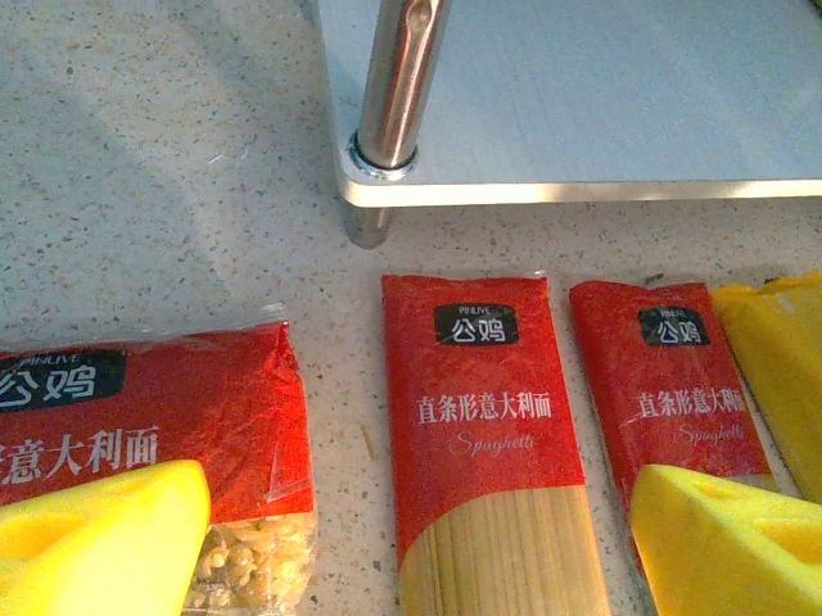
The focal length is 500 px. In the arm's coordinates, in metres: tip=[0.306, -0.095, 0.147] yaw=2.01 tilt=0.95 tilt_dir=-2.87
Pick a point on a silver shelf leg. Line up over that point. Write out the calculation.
Silver shelf leg: at (409, 32)
Where the gripper would land: (343, 523)
Gap right in the image ≈ -0.003 m
Gap up in the image ≈ 0.135 m
Image right, in the arm's axes = (cos(yaw), sin(yaw)) = (cos(2.01), sin(2.01)) = (-0.425, 0.905)
Image up, in the arm's axes = (-sin(yaw), cos(yaw)) = (-0.905, -0.425)
Move = gap right · image right + gap up · image up = -0.003 · (-0.425, 0.905) + 0.135 · (-0.905, -0.425) = (-0.121, -0.060) m
Goal = tip + move = (0.306, -0.095) + (-0.121, -0.060) = (0.185, -0.155) m
Distance to move = √((-0.121)² + (-0.060)²) = 0.135 m
Lined up already (within 0.02 m)? 0.135 ≥ 0.02, so no
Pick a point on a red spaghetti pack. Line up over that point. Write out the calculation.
Red spaghetti pack: at (90, 411)
Where the gripper would land: (343, 523)
Gap right in the image ≈ -0.092 m
Gap up in the image ≈ 0.030 m
Image right, in the arm's axes = (cos(yaw), sin(yaw)) = (cos(2.01), sin(2.01)) = (-0.425, 0.905)
Image up, in the arm's axes = (-sin(yaw), cos(yaw)) = (-0.905, -0.425)
Move = gap right · image right + gap up · image up = -0.092 · (-0.425, 0.905) + 0.030 · (-0.905, -0.425) = (0.012, -0.096) m
Goal = tip + move = (0.306, -0.095) + (0.012, -0.096) = (0.318, -0.191) m
Distance to move = √(0.012² + (-0.096)²) = 0.097 m
Lined up already (within 0.02 m)? 0.097 ≥ 0.02, so no
